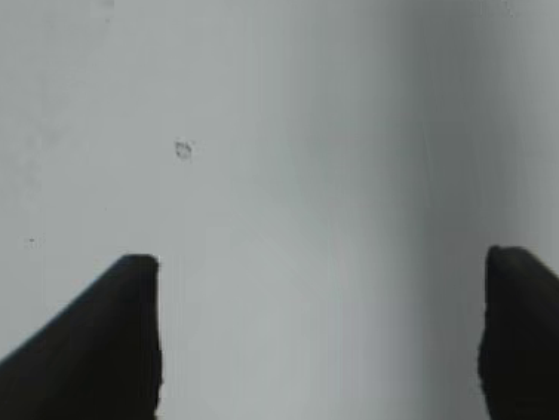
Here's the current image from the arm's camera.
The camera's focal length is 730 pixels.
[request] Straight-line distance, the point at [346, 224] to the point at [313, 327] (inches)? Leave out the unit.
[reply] 1.9
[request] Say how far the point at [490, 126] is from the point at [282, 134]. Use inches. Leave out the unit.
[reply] 3.7
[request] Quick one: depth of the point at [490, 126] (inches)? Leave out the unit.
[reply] 12.6
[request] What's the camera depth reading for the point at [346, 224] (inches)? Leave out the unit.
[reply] 13.0
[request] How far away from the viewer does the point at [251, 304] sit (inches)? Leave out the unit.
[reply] 13.4
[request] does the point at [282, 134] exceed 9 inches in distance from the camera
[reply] Yes.
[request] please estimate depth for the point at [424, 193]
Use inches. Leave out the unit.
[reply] 12.8
